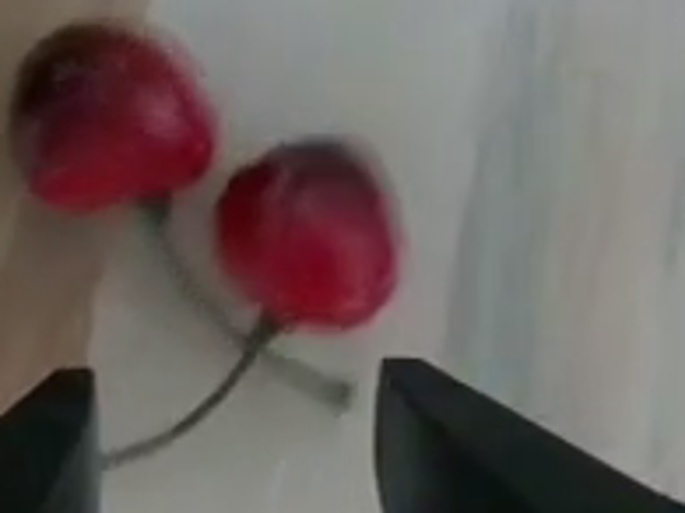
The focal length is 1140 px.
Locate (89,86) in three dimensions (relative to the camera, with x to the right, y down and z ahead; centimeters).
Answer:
(-2.9, -1.9, 12.6)

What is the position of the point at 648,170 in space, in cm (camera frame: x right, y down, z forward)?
(3.8, -1.1, 15.4)

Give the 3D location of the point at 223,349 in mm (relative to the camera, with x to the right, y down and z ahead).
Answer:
(-16, 12, 145)

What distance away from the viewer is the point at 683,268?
155 millimetres

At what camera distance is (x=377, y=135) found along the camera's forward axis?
147 mm

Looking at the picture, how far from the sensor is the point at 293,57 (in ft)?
0.48

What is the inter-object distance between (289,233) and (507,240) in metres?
0.04

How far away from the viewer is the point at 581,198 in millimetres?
152

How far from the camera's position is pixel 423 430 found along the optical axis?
3.65 inches

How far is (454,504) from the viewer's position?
8.7 cm

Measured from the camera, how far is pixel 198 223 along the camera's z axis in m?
0.14

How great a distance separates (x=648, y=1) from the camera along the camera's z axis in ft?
0.50

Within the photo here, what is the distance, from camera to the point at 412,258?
0.487ft
